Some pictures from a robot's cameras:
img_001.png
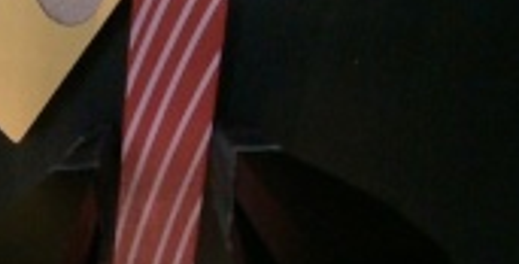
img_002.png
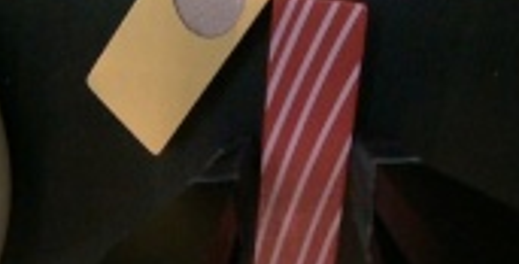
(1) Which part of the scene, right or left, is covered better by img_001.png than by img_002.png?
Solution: right
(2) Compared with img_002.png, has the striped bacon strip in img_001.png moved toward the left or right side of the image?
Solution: left
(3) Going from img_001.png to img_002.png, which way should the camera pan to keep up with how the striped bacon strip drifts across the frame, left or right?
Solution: right
